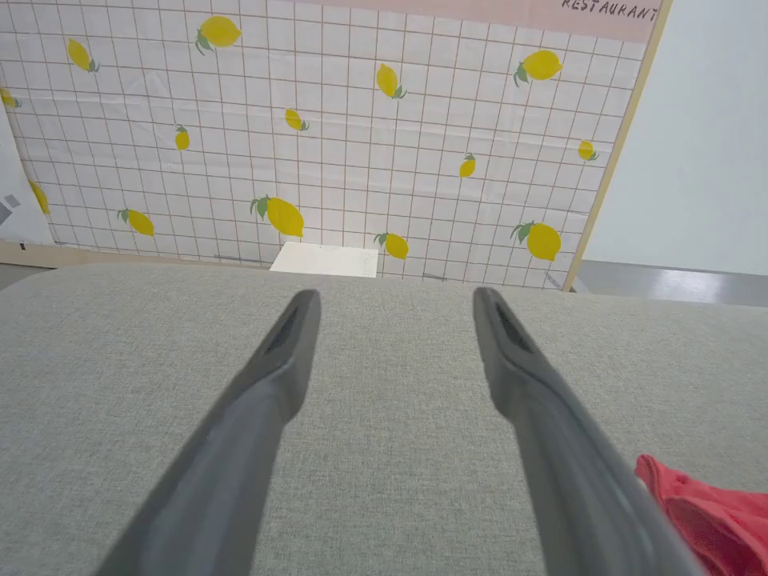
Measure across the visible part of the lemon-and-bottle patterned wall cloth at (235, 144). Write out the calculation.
Real size ≈ 127.6 cm
Edge pixels: (18, 144), (614, 144)
Size in pixels = 614 - 18 = 596 px
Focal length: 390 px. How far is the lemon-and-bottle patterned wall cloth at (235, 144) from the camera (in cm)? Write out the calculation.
Depth = focal length × real size / size in pixels = 390 × 127.6 / 596 = 83.5 cm
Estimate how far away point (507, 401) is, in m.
0.087
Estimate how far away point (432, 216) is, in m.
0.888
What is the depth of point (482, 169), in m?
0.830
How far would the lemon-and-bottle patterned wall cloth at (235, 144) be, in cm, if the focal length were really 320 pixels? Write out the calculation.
Depth = focal length × real size / size in pixels = 320 × 127.6 / 596 = 68.5 cm
